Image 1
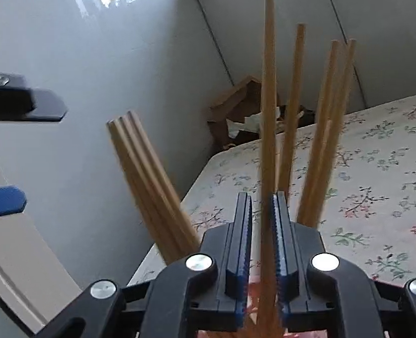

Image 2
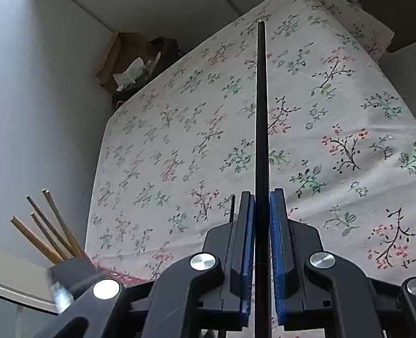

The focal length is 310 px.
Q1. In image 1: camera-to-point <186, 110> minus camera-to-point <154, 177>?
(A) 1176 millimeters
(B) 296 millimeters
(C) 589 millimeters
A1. (C) 589 millimeters

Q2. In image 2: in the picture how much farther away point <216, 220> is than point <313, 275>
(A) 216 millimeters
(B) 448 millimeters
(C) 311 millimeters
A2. (C) 311 millimeters

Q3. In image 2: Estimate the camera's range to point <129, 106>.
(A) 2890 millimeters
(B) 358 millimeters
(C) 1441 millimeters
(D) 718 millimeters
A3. (D) 718 millimeters

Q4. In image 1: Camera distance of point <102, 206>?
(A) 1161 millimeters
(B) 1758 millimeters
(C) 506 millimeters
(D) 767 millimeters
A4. (C) 506 millimeters

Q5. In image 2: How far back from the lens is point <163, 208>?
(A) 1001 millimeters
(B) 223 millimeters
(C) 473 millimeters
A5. (C) 473 millimeters

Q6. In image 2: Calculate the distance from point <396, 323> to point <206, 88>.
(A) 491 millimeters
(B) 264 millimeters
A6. (A) 491 millimeters

